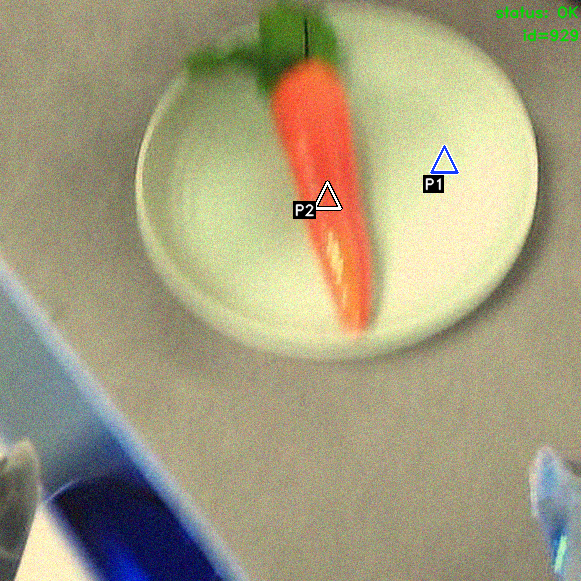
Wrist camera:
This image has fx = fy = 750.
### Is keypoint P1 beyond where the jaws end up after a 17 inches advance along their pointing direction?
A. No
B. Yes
A

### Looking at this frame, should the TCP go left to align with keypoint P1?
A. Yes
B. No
B

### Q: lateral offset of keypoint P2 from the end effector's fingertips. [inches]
right by 0.7 inches

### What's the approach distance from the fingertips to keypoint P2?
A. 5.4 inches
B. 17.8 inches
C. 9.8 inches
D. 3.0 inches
C

